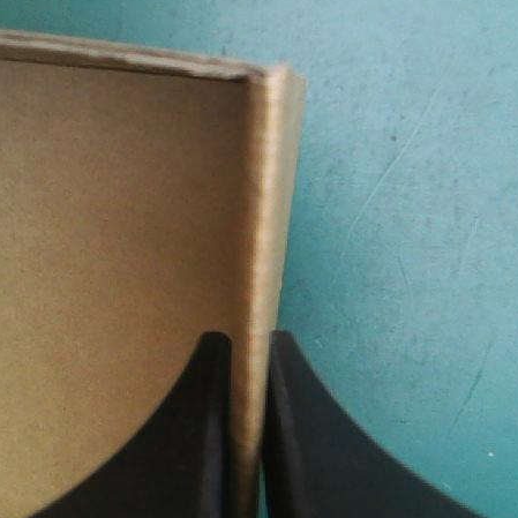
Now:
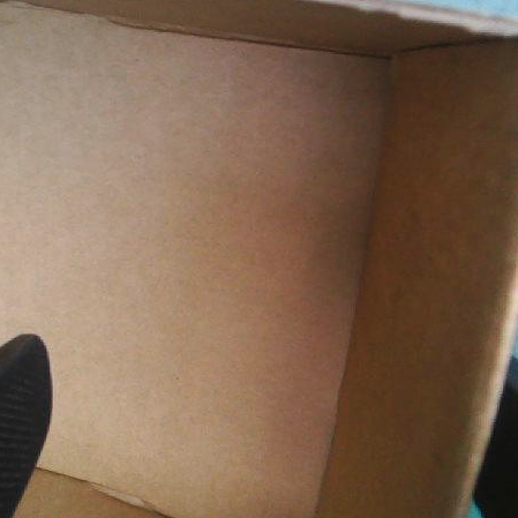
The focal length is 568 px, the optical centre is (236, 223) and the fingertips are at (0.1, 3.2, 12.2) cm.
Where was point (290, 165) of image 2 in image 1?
[156, 189]
